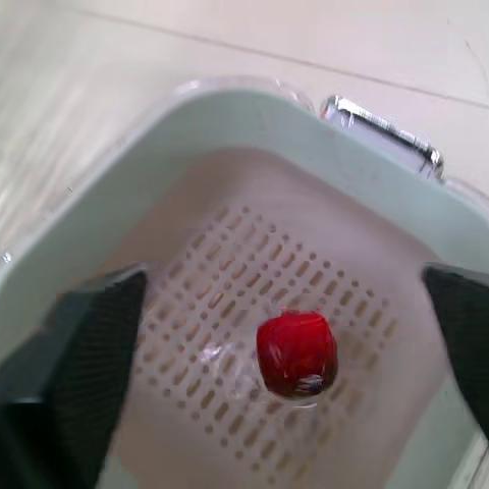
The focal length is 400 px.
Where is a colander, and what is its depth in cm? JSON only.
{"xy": [262, 208], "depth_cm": 18.7}
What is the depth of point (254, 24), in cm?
27.3
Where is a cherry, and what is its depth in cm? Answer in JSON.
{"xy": [295, 341], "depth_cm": 14.4}
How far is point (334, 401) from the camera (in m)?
0.162
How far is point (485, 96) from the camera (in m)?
0.240
